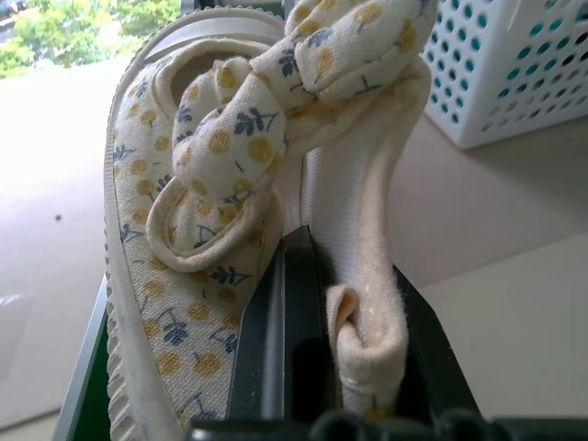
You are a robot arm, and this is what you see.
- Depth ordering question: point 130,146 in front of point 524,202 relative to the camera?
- yes
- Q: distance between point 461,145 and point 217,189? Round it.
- 0.26 m
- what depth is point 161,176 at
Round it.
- 0.10 m
